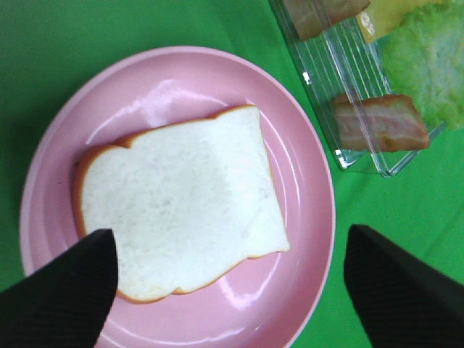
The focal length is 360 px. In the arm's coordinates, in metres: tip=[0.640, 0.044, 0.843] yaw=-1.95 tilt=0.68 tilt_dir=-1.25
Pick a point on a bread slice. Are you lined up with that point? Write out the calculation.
Bread slice: at (184, 195)
Spot straight below the gripper: (136, 221)
Error right in the picture ≈ 0.030 m
Error up in the picture ≈ 0.014 m
Picture right, in the arm's axes = (cos(yaw), sin(yaw)) = (cos(-1.95), sin(-1.95)) = (-0.370, -0.929)
Picture up, in the arm's axes = (-sin(yaw), cos(yaw)) = (0.929, -0.370)
Move = error right * picture right + error up * picture up = 0.030 * (-0.370, -0.929) + 0.014 * (0.929, -0.370) = (0.002, -0.033) m
New position = tip + move = (0.640, 0.044) + (0.002, -0.033) = (0.642, 0.011) m
Distance to move = sqrt(0.002^2 + (-0.033)^2) = 0.033 m
Lined up (within 0.02 m)? 0.033 >= 0.02, so no
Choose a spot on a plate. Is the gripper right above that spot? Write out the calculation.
Plate: at (259, 306)
Spot straight below the gripper: (136, 221)
Error right in the picture ≈ 0.098 m
Error up in the picture ≈ -0.068 m
Picture right, in the arm's axes = (cos(yaw), sin(yaw)) = (cos(-1.95), sin(-1.95)) = (-0.370, -0.929)
Picture up, in the arm's axes = (-sin(yaw), cos(yaw)) = (0.929, -0.370)
Move = error right * picture right + error up * picture up = 0.098 * (-0.370, -0.929) + (-0.068) * (0.929, -0.370) = (-0.099, -0.066) m
New position = tip + move = (0.640, 0.044) + (-0.099, -0.066) = (0.541, -0.022) m
Distance to move = sqrt((-0.099)^2 + (-0.066)^2) = 0.119 m
Lined up (within 0.02 m)? 0.119 >= 0.02, so no
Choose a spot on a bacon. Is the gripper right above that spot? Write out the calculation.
Bacon: at (396, 125)
Spot straight below the gripper: (136, 221)
Error right in the picture ≈ 0.173 m
Error up in the picture ≈ 0.065 m
Picture right, in the arm's axes = (cos(yaw), sin(yaw)) = (cos(-1.95), sin(-1.95)) = (-0.370, -0.929)
Picture up, in the arm's axes = (-sin(yaw), cos(yaw)) = (0.929, -0.370)
Move = error right * picture right + error up * picture up = 0.173 * (-0.370, -0.929) + 0.065 * (0.929, -0.370) = (-0.004, -0.185) m
New position = tip + move = (0.640, 0.044) + (-0.004, -0.185) = (0.636, -0.141) m
Distance to move = sqrt((-0.004)^2 + (-0.185)^2) = 0.185 m
Lined up (within 0.02 m)? 0.185 >= 0.02, so no
